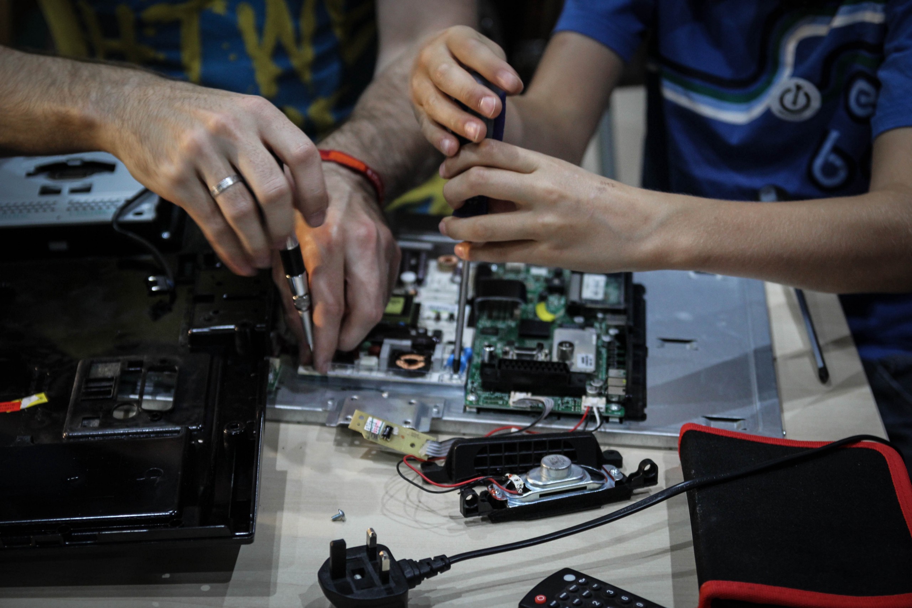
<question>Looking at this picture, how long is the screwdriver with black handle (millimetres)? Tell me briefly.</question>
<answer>Approximately 234 millimetres.</answer>
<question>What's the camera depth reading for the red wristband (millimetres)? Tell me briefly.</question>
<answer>Estimated at 1031 millimetres.</answer>
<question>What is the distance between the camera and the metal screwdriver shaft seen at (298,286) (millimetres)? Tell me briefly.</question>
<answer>862 millimetres.</answer>
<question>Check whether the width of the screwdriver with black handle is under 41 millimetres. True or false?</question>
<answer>true</answer>
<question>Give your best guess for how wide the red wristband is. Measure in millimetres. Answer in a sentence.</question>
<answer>My estimate is 11 millimetres.</answer>
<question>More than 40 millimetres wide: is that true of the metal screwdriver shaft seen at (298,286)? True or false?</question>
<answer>false</answer>
